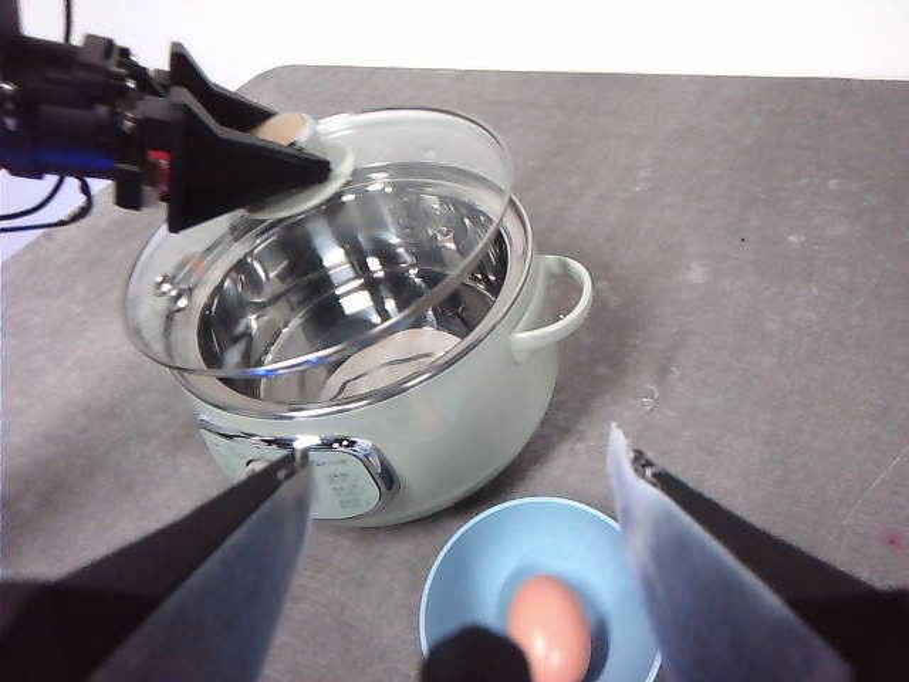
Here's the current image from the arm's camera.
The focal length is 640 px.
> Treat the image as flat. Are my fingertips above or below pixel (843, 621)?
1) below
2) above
2)
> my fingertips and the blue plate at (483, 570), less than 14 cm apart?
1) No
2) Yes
1)
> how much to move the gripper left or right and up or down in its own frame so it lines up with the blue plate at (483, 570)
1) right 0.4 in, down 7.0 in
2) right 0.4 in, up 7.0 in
1)
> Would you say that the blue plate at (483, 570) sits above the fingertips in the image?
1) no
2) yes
1)
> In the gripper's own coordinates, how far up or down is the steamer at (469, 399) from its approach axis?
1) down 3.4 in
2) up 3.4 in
1)
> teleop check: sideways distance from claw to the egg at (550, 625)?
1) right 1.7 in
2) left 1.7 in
1)
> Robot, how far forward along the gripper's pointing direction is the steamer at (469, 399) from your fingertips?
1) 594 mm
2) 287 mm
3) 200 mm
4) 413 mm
3)
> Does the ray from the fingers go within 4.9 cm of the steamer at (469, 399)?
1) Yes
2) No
2)
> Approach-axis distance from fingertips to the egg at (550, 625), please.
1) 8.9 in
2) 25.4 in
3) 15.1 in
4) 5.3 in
4)
